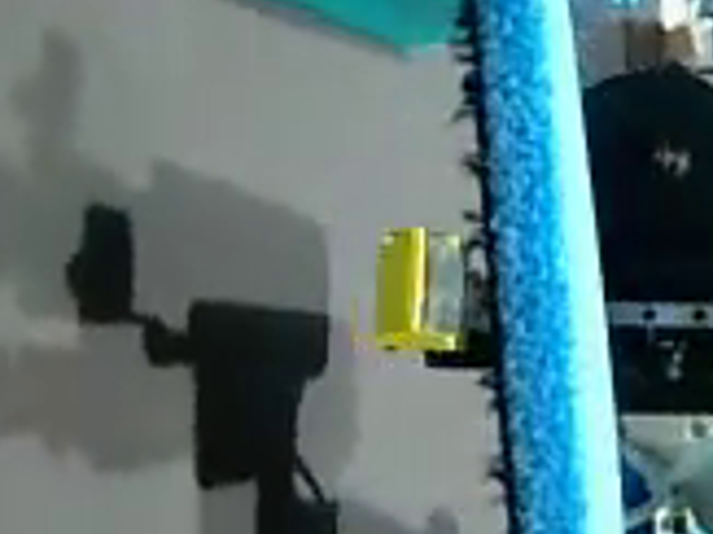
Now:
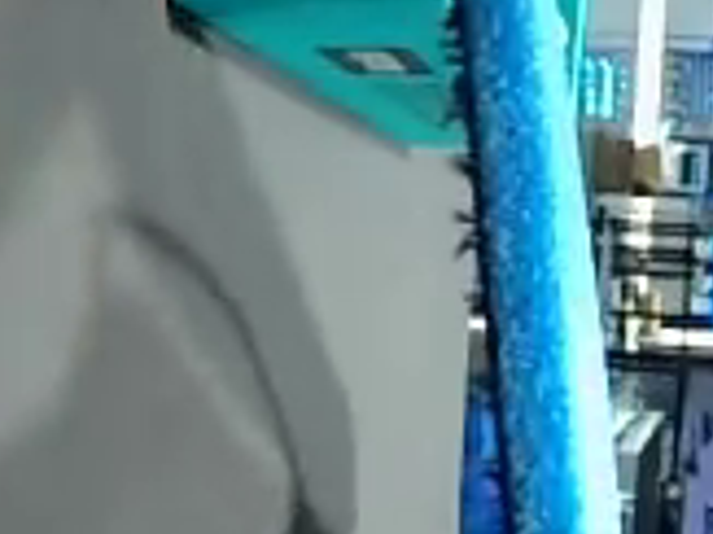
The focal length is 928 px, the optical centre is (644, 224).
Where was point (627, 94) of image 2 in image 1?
out of view
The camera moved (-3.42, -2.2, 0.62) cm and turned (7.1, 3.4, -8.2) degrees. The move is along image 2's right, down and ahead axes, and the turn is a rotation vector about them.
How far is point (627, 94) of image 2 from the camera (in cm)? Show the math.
Match in image 1: out of view, so can't triangulate
Depth by eye ~ 688.0 cm
